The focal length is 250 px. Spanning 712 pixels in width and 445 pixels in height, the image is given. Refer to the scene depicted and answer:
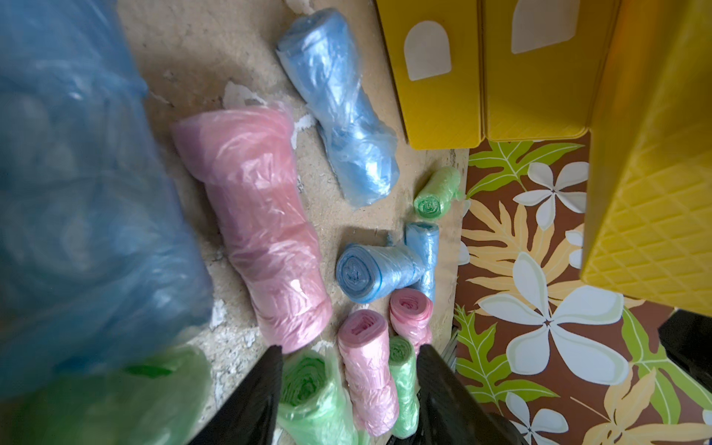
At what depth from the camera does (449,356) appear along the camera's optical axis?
0.60 meters

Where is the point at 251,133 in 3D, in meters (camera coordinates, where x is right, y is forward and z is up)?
(-0.036, 0.088, 0.028)

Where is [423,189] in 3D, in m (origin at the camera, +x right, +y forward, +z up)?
(0.089, 0.319, 0.035)

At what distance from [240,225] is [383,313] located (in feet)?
0.70

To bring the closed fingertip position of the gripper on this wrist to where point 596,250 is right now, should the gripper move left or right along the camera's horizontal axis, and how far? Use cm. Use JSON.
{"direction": "right", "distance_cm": 11.3}

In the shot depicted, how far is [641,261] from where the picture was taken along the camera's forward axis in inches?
4.27

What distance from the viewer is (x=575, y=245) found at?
536 mm

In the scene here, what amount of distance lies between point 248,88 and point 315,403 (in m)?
0.15

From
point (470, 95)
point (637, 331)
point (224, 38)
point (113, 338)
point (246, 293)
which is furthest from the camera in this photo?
point (637, 331)

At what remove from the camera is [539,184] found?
1.888ft

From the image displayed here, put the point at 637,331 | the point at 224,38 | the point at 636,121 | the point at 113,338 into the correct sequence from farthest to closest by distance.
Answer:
the point at 637,331 → the point at 224,38 → the point at 636,121 → the point at 113,338

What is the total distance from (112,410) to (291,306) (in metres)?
0.06

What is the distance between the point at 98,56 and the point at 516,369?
783 mm

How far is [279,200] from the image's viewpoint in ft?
0.33

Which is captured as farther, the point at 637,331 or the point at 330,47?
the point at 637,331

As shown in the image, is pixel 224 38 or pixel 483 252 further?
pixel 483 252

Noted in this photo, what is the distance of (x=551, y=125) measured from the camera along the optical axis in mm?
205

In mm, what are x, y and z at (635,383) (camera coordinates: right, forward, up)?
(541, 477, -297)

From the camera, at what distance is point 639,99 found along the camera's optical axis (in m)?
0.08

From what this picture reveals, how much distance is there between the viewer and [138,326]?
6.5 cm

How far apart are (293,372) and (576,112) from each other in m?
0.27

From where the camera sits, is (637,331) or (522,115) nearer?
(522,115)

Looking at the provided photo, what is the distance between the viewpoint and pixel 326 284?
18.5 centimetres

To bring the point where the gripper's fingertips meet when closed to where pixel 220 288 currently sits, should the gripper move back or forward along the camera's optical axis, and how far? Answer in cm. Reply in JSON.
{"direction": "forward", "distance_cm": 2.2}

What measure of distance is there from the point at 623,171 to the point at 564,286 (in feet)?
1.98

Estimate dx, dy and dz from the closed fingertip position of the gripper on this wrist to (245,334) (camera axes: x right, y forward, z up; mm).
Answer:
(-57, 35, -6)

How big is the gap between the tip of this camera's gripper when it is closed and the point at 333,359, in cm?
6.6
